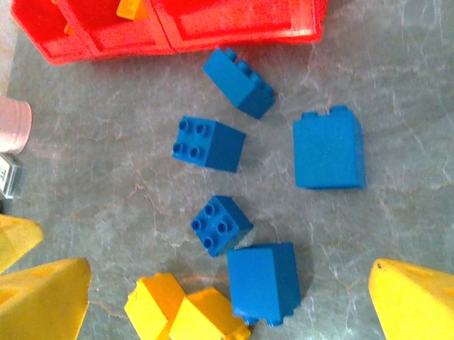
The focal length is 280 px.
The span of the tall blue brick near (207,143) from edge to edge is 1.2 inches.
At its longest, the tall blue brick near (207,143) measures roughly 1.9 inches.
